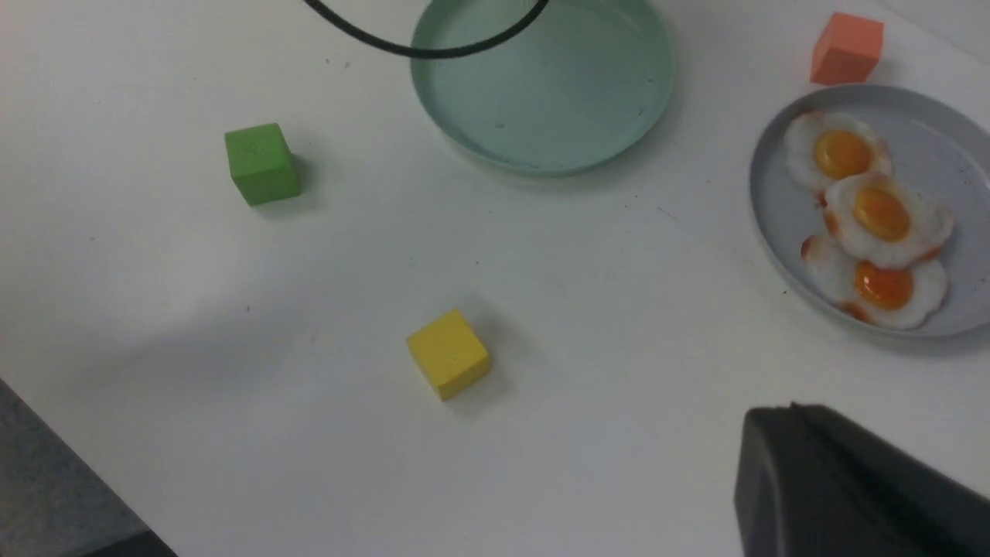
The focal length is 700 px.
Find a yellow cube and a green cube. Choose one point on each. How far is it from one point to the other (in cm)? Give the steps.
Yellow cube: pixel (448, 350), depth ≈ 39.7 cm
Green cube: pixel (259, 155), depth ≈ 44.1 cm
Gap across the image ≈ 17.0 cm
Depth gap = 44.1 − 39.7 = 4.4 cm
Distance = √(gap across the image² + depth gap²) = √(17.0² + 4.4²) = 17.6 cm
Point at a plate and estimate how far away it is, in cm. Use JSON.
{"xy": [544, 103], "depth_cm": 50.2}
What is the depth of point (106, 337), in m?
0.430
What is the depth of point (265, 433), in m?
0.411
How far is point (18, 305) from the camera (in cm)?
43.6
